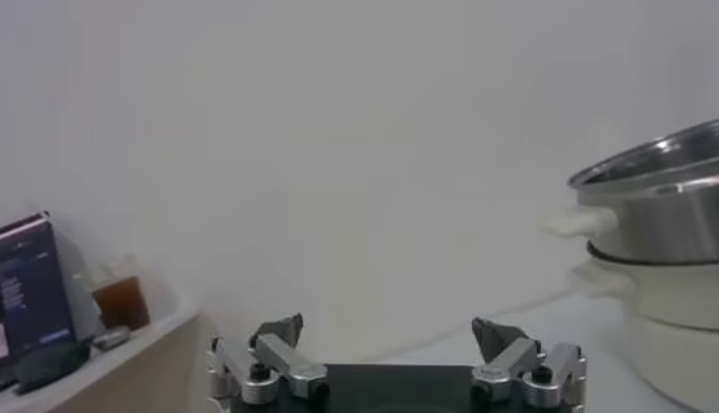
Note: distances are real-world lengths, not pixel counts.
Straight-line distance, point (453,246) to point (600,20): 43 centimeters.
The scene depth at point (116,172) is 77 centimeters.
Looking through the camera, point (600,20) is about 67 centimeters away.
From the viewpoint of this photo, point (453,246) is 73 centimeters away.
From where the picture was taken, point (48,62) is about 76 centimeters away.
